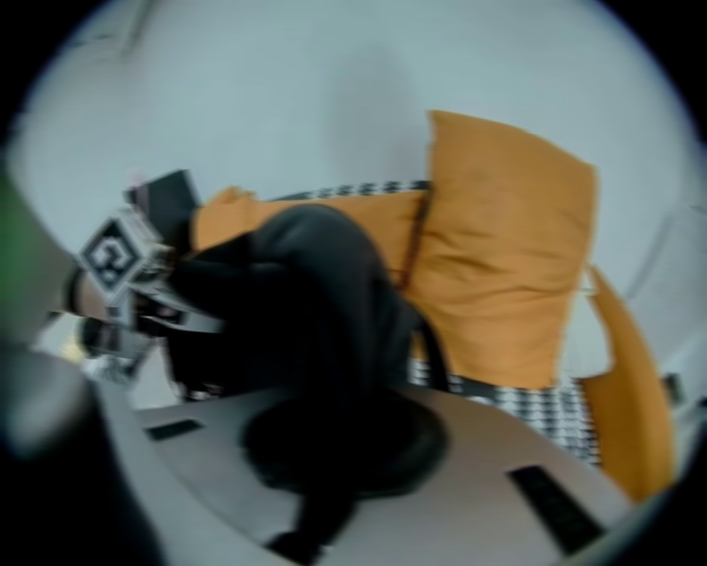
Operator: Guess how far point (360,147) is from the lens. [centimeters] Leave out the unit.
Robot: 36.2
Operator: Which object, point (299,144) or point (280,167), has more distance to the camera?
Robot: point (280,167)
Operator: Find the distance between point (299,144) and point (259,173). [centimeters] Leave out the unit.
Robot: 22.6
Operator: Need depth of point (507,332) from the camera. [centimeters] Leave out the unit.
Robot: 20.5
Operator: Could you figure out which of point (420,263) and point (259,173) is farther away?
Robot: point (259,173)
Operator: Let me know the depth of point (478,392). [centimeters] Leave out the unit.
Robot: 23.8
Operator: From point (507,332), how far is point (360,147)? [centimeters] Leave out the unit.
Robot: 52.1
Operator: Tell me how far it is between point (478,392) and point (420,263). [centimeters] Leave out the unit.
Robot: 27.2
